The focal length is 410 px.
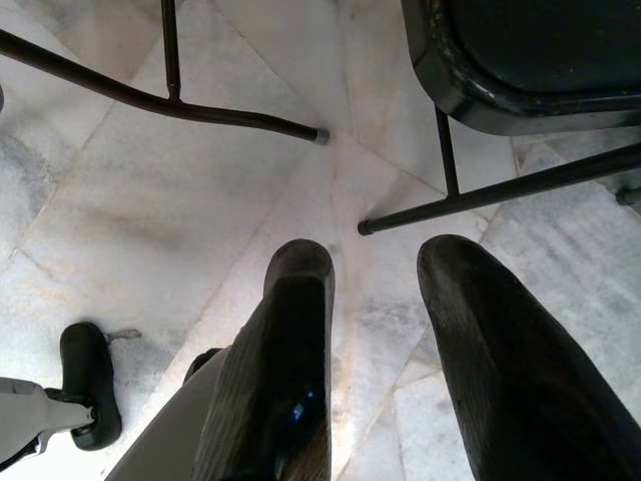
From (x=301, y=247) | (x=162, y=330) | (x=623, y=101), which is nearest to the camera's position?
(x=301, y=247)

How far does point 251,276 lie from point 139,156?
262mm

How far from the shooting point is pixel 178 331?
2.065 ft

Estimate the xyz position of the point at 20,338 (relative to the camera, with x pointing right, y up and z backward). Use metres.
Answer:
(-0.468, -0.157, -0.626)

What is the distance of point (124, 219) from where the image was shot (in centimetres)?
63.7

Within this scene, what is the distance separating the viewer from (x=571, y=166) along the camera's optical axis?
385 millimetres

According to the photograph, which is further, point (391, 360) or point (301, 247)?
point (391, 360)

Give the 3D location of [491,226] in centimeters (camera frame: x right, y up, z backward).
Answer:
(28.1, 1.7, -66.1)

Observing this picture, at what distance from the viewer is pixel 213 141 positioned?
2.117 ft

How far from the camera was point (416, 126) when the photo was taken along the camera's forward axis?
65.4 centimetres

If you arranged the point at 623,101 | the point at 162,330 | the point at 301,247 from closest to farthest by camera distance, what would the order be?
the point at 301,247
the point at 623,101
the point at 162,330

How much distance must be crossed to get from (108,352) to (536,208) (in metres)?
0.72

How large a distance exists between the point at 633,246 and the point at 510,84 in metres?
0.61

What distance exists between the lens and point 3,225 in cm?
63.6

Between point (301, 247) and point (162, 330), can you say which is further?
point (162, 330)

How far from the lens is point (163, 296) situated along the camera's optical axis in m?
0.63

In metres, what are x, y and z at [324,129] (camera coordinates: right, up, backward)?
(0.006, 0.174, -0.653)

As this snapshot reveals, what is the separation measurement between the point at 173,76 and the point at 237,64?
0.552ft

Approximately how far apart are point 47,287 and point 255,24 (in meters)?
0.54

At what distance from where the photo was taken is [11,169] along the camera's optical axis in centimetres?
64.0

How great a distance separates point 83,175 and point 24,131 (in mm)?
122

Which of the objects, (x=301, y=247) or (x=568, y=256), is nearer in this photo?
(x=301, y=247)

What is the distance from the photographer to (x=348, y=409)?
63.7 cm
